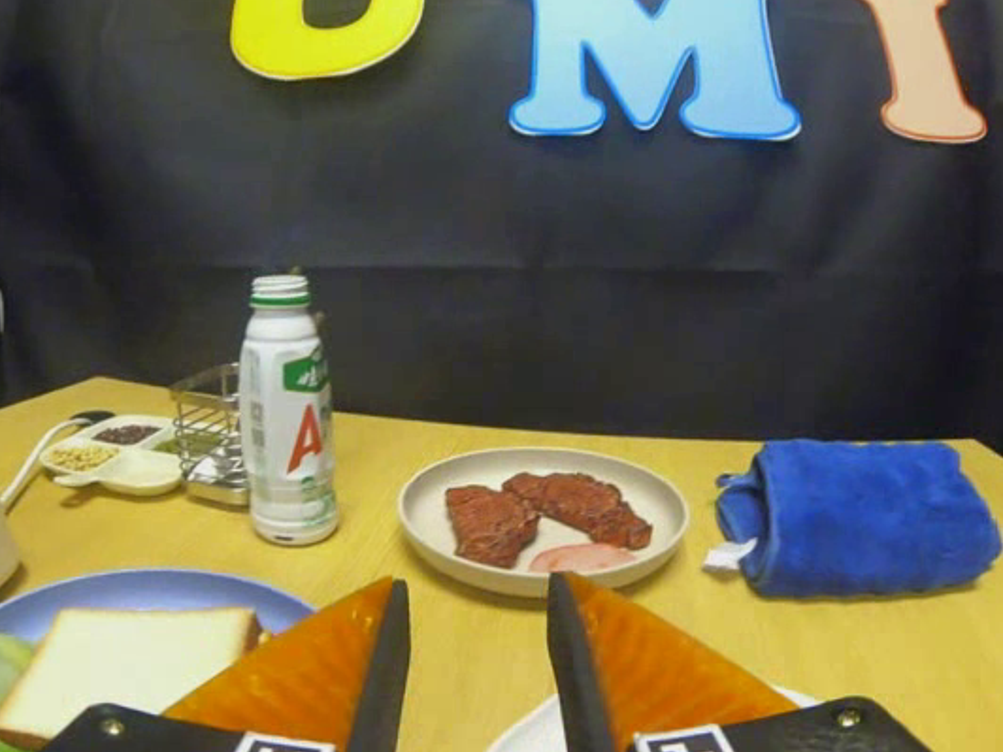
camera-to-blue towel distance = 332 mm
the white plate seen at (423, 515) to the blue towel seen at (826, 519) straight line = 292 mm
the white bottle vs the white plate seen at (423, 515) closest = The white bottle
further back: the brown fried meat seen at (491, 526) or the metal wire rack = The metal wire rack
